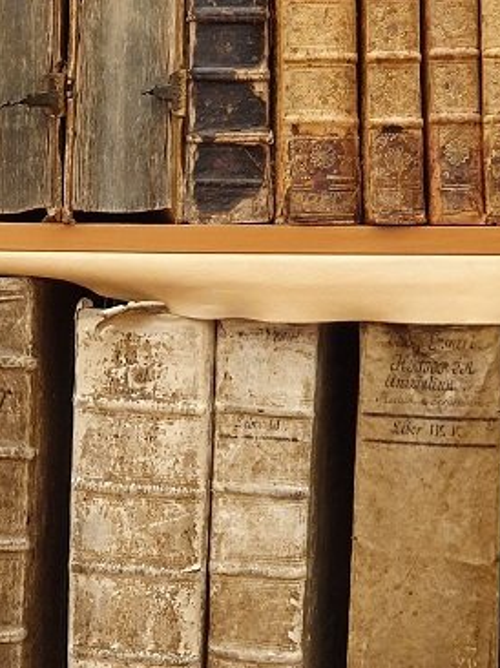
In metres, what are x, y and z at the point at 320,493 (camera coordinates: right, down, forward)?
(0.05, 0.12, 1.22)

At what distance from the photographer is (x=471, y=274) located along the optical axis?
1.16 m

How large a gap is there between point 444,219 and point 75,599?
0.38 m

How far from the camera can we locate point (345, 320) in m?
1.16

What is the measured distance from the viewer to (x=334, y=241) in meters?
1.17

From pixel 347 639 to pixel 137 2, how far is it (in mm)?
496

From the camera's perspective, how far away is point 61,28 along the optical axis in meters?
1.17

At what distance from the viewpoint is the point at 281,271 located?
1.17 m

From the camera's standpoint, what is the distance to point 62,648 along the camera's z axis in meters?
1.29

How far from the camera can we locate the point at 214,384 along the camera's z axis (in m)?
1.19

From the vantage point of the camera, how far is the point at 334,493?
129cm

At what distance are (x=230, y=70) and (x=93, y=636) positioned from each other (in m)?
0.42

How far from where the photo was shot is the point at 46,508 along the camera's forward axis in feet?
3.99

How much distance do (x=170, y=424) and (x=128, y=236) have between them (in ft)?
0.46

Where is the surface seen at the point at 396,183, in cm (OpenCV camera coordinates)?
(10, -11, 116)

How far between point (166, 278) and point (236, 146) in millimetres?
108

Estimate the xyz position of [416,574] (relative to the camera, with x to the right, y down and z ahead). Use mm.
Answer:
(119, 171, 1174)

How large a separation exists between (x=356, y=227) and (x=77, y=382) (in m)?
0.23
